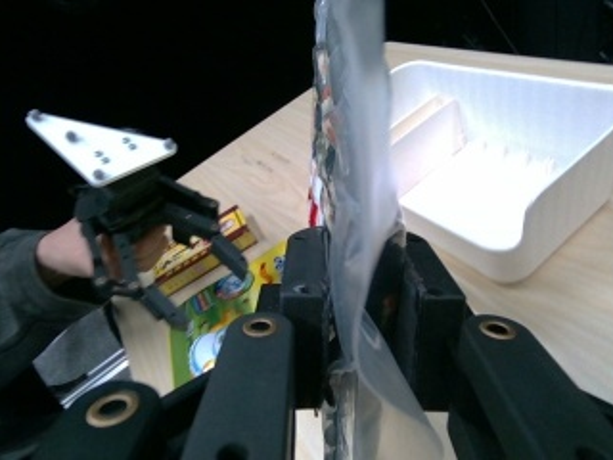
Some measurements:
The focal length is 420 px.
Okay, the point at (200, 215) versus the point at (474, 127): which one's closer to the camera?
point at (200, 215)

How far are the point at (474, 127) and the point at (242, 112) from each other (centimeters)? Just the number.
96.7

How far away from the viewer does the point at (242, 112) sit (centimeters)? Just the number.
127.5

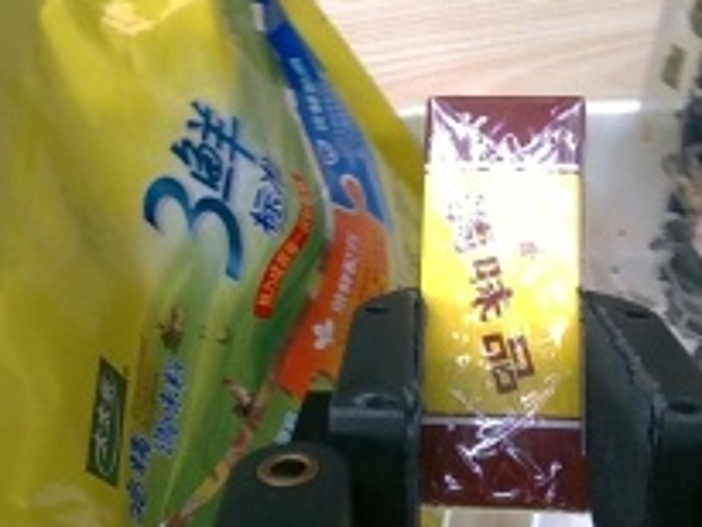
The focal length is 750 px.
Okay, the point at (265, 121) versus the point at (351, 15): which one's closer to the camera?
point at (265, 121)

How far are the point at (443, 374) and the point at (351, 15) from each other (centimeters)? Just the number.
31.1

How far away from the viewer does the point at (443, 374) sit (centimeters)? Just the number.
10.5

